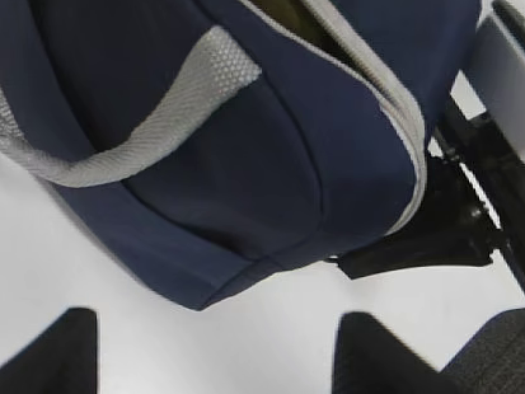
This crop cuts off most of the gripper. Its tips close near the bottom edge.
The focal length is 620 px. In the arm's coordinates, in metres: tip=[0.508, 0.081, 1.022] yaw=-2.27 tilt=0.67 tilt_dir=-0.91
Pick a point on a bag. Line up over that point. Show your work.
Bag: at (229, 31)
Going straight down, the gripper lands at: (144, 386)
Gap right in the picture: about 0.009 m
Gap up in the picture: about 0.099 m
Picture right, in the arm's axes = (cos(yaw), sin(yaw)) = (cos(-2.27), sin(-2.27)) = (-0.644, -0.765)
Picture up, in the arm's axes = (-sin(yaw), cos(yaw)) = (0.765, -0.644)
Move = gap right * picture right + gap up * picture up = 0.009 * (-0.644, -0.765) + 0.099 * (0.765, -0.644) = (0.070, -0.071) m
Target = tip + move = (0.508, 0.081) + (0.070, -0.071) = (0.578, 0.010) m
Length of the move = sqrt(0.070^2 + (-0.071)^2) = 0.100 m
Lined up to begin with (within 0.02 m)? 0.100 >= 0.02, so no
